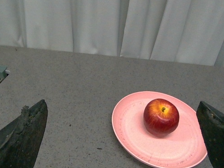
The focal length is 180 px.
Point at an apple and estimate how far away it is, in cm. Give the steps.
Location: (161, 117)
Endpoints: (150, 101), (170, 133)
Span in pixels = √((170 - 150)² + (133 - 101)²) = 38 px
Physical span ≈ 7.9 cm
Depth = focal length × physical span / span in pixels = 180 × 7.9 / 38 = 37.4 cm
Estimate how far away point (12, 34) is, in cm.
75.6
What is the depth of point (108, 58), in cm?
73.6
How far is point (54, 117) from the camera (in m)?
0.46
